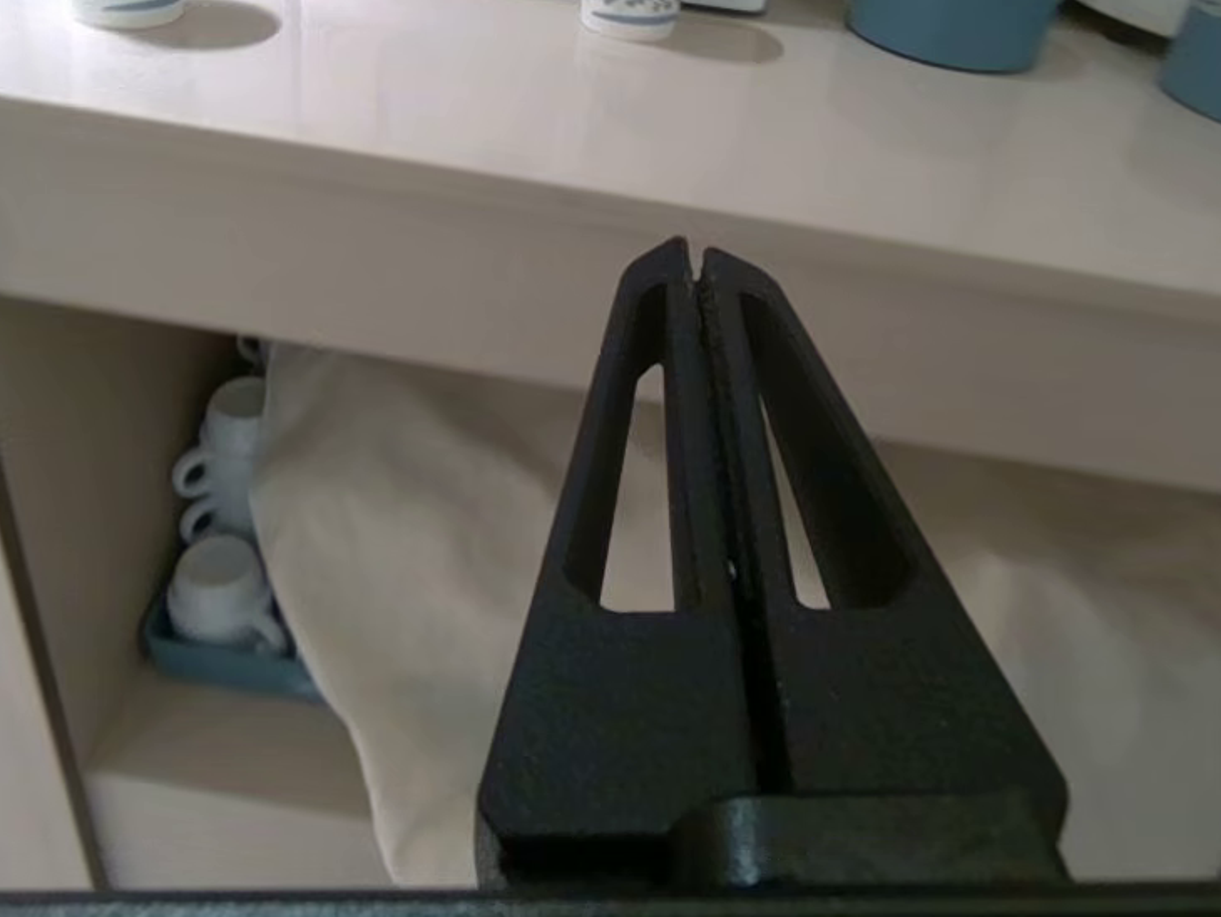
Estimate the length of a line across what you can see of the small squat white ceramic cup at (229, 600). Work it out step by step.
Actual size ≈ 7.6 cm
Opposite edges: (223, 645), (239, 537)
Size in pixels = √((239 - 223)² + (645 - 537)²) = 109 px
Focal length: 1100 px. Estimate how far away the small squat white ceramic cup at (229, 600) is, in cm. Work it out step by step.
Distance = focal length × actual size / size in pixels = 1100 × 7.6 / 109 = 76.7 cm
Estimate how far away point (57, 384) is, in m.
0.613
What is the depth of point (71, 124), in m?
0.451
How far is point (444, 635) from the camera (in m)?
0.738
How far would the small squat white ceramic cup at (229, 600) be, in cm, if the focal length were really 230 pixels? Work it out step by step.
Distance = focal length × actual size / size in pixels = 230 × 7.6 / 109 = 16.0 cm
